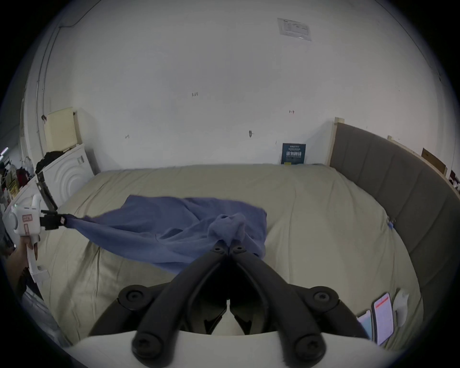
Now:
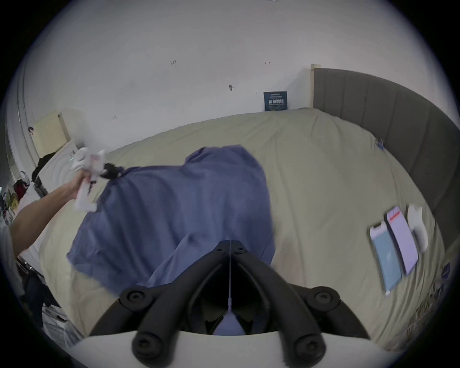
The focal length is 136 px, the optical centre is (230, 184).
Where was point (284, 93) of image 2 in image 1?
[304, 146]
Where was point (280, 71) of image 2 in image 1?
[303, 122]
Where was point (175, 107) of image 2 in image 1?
[191, 143]
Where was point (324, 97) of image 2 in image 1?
[343, 158]
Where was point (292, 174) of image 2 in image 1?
[300, 269]
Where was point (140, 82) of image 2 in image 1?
[158, 107]
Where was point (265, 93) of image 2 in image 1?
[284, 144]
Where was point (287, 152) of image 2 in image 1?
[299, 238]
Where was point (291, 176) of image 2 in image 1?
[298, 271]
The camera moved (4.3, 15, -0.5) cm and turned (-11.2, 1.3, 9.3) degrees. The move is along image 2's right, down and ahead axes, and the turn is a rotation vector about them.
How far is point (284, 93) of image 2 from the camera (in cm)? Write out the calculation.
Match in image 1: (304, 146)
Lens distortion: too large to triangulate
Depth by eye ≈ 78.7 cm
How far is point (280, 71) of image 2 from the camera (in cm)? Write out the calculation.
Match in image 1: (303, 122)
Lens distortion: too large to triangulate
Depth by eye ≈ 68.1 cm
